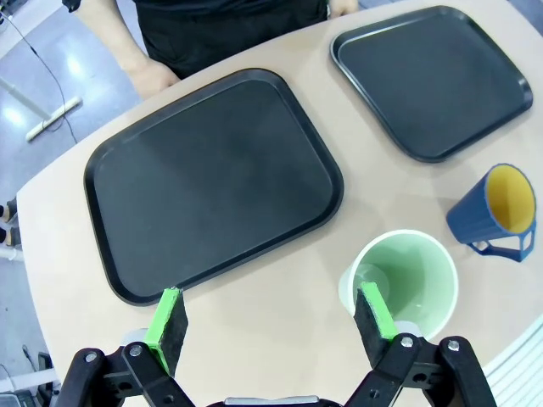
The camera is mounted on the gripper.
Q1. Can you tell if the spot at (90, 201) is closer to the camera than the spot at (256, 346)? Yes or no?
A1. No.

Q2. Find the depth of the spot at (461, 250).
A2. Roughly 35.2 cm.

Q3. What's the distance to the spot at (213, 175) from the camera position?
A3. Roughly 40.8 cm.

